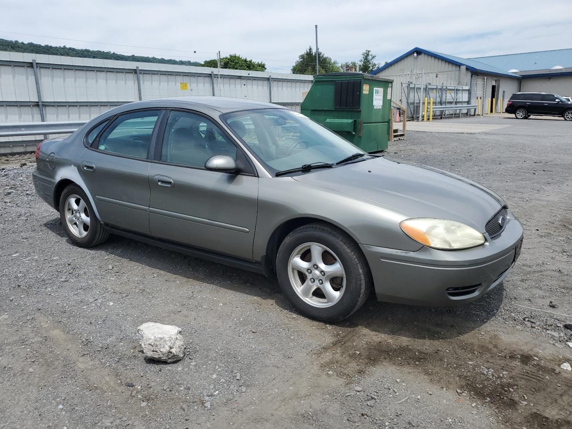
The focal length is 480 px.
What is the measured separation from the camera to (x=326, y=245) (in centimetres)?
332

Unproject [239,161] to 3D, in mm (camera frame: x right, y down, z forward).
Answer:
(-373, -426, 3793)

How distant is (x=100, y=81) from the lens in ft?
52.5

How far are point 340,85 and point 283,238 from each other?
848cm

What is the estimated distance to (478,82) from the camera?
40969mm

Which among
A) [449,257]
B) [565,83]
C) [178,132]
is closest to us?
[449,257]

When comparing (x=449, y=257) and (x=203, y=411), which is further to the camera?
(x=449, y=257)

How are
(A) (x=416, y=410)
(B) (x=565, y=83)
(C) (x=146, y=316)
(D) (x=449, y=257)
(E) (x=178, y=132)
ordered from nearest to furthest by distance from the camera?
(A) (x=416, y=410), (D) (x=449, y=257), (C) (x=146, y=316), (E) (x=178, y=132), (B) (x=565, y=83)

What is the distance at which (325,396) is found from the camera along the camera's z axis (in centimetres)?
266

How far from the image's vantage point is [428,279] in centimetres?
307

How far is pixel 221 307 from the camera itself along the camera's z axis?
375cm

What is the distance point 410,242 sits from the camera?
10.1ft

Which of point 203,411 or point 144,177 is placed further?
point 144,177

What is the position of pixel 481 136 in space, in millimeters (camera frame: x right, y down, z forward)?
(7789, -3132, 18984)

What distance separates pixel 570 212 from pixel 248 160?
5048mm

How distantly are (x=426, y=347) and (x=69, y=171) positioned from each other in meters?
3.89

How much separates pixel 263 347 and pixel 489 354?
58.0 inches

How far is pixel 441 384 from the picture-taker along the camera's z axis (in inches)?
108

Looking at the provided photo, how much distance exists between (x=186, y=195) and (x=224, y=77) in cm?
1738

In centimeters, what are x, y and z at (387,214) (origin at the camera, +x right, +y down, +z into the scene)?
(68, 0, 317)

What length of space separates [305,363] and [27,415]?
156 cm

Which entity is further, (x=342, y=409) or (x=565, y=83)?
(x=565, y=83)

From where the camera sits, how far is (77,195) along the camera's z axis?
4977 mm
